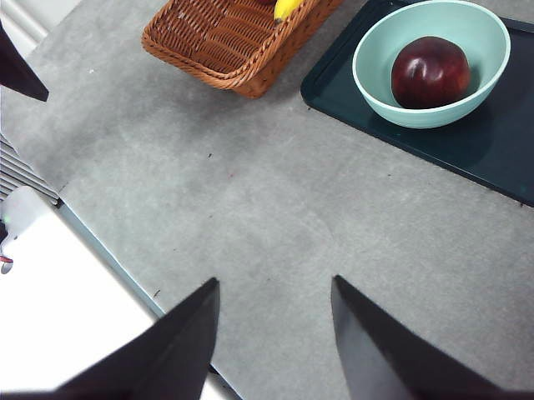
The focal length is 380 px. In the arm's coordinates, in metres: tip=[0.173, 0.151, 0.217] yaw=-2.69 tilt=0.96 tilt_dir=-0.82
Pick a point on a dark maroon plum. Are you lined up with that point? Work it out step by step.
Dark maroon plum: at (430, 72)
Spot straight below the gripper: (372, 362)
Gap right in the image ≈ 0.081 m
Gap up in the image ≈ 0.206 m
Image right, in the arm's axes = (cos(yaw), sin(yaw)) = (cos(-2.69), sin(-2.69)) = (-0.900, -0.436)
Image up, in the arm's axes = (-sin(yaw), cos(yaw)) = (0.436, -0.900)
Move = gap right × image right + gap up × image up = 0.081 × (-0.900, -0.436) + 0.206 × (0.436, -0.900) = (0.017, -0.221) m
New position = tip + move = (0.173, 0.151) + (0.017, -0.221) = (0.190, -0.070) m
Distance to move = √(0.017² + (-0.221)²) = 0.222 m
Lined up (within 0.02 m)? 0.222 ≥ 0.02, so no
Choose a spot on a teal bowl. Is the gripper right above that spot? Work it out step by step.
Teal bowl: at (391, 96)
Spot straight below the gripper: (372, 362)
Gap right in the image ≈ 0.050 m
Gap up in the image ≈ 0.230 m
Image right, in the arm's axes = (cos(yaw), sin(yaw)) = (cos(-2.69), sin(-2.69)) = (-0.900, -0.436)
Image up, in the arm's axes = (-sin(yaw), cos(yaw)) = (0.436, -0.900)
Move = gap right × image right + gap up × image up = 0.050 × (-0.900, -0.436) + 0.230 × (0.436, -0.900) = (0.055, -0.229) m
New position = tip + move = (0.173, 0.151) + (0.055, -0.229) = (0.228, -0.078) m
Distance to move = √(0.055² + (-0.229)²) = 0.236 m
Lined up (within 0.02 m)? 0.236 ≥ 0.02, so no
